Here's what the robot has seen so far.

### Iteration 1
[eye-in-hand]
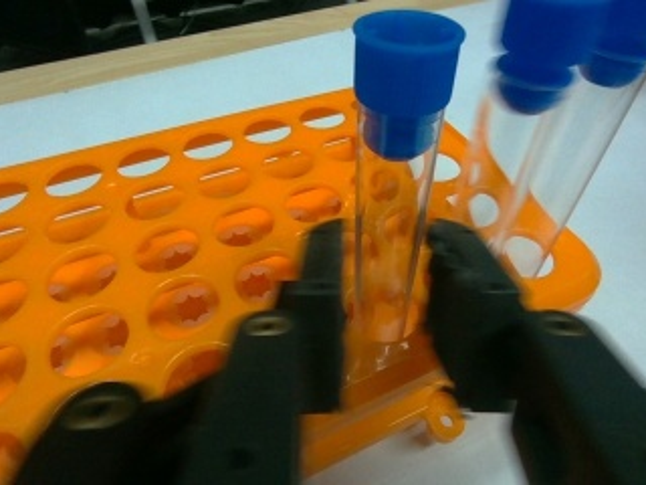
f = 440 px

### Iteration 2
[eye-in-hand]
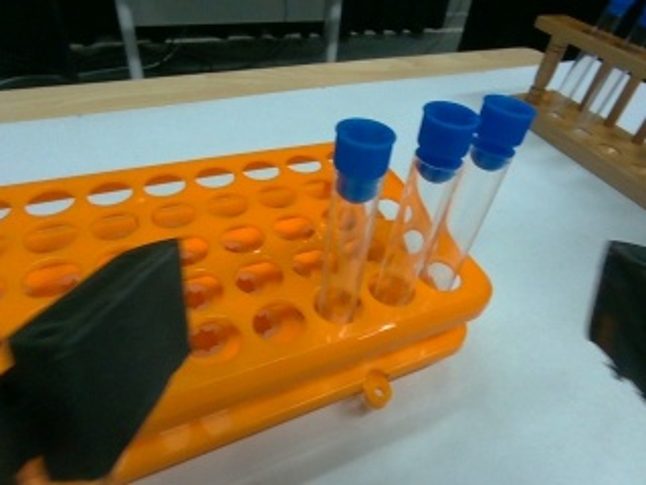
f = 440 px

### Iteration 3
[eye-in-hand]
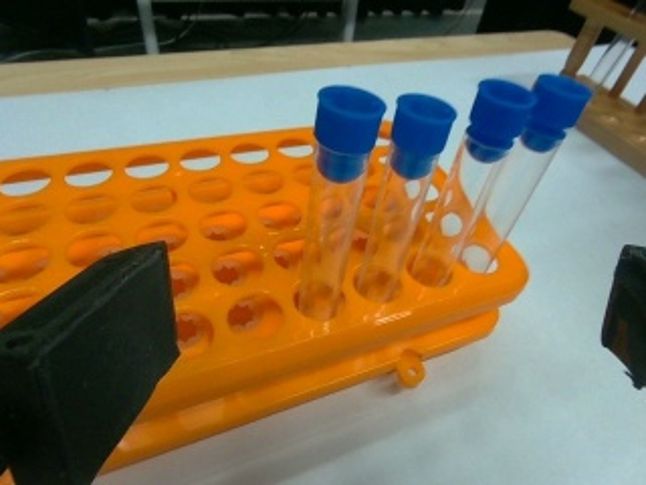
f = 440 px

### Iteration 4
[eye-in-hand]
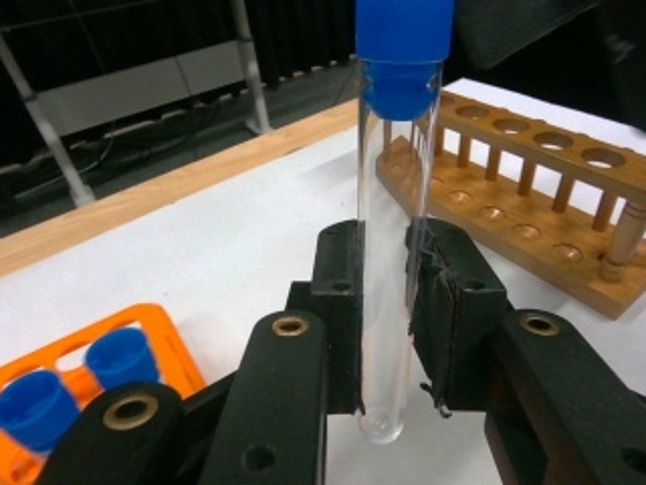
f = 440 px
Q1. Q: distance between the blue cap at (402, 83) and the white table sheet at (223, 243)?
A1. About 301 mm.

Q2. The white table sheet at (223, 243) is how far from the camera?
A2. About 348 mm.

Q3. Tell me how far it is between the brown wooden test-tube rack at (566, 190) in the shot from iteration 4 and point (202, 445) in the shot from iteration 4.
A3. About 308 mm.

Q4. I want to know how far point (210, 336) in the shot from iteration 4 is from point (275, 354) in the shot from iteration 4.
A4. About 226 mm.

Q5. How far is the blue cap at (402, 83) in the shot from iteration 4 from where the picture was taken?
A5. About 61 mm.

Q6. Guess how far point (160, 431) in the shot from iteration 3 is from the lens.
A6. About 142 mm.

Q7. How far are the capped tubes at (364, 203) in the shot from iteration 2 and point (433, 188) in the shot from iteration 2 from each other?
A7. About 23 mm.

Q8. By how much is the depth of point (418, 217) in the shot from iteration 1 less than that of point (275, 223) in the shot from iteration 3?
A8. 110 mm.

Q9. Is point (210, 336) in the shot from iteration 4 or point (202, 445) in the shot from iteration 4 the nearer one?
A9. Point (202, 445) in the shot from iteration 4.

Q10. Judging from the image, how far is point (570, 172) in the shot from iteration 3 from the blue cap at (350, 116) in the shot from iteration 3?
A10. About 281 mm.

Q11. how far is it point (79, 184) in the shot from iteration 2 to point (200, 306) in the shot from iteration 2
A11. About 86 mm.

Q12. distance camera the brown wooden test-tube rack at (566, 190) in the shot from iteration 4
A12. About 299 mm.

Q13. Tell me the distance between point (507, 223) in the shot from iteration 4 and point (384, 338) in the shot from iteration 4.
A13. About 255 mm.

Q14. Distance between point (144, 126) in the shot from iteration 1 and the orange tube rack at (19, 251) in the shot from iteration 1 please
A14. About 146 mm.

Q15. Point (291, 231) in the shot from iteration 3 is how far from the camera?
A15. About 174 mm.

